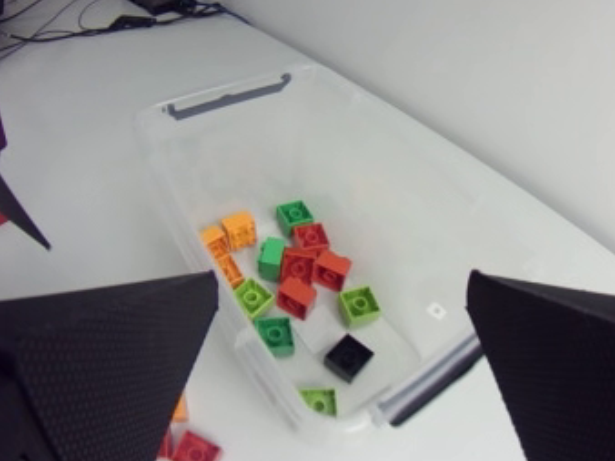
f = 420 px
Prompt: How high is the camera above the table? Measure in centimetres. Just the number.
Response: 36.1

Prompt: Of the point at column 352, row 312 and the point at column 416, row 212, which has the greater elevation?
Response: point at column 416, row 212

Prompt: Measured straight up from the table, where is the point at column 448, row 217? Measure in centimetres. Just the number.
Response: 14.7

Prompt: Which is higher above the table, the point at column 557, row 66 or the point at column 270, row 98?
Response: point at column 557, row 66

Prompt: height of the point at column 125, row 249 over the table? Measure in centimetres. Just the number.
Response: 0.0

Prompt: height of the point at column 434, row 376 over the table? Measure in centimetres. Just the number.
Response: 16.5

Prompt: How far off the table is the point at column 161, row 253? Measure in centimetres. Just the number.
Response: 0.0

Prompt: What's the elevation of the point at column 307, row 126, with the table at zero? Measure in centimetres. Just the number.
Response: 11.7

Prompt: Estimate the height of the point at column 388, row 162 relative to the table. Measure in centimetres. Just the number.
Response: 14.7

